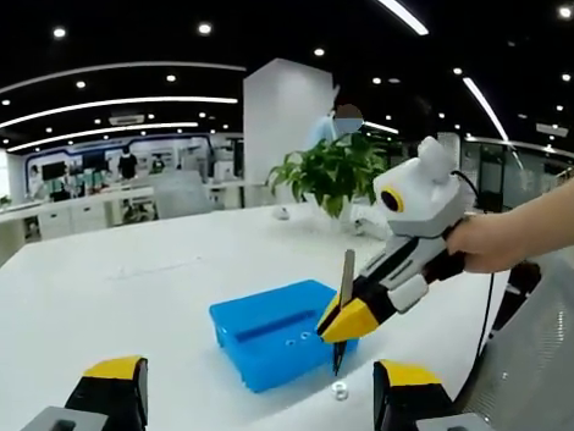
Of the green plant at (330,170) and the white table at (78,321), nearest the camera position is the white table.
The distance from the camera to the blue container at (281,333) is 0.32 meters.
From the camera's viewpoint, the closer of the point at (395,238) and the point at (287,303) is the point at (395,238).
